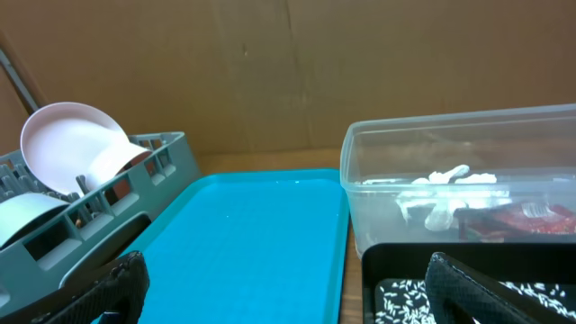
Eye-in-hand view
**Does the black tray at (517, 262) appear on the left or right relative to the tool tip?**
Right.

**Compute the distance along the gripper's forward axis from the finger tips to the black tray at (517, 262).**
136 millimeters.

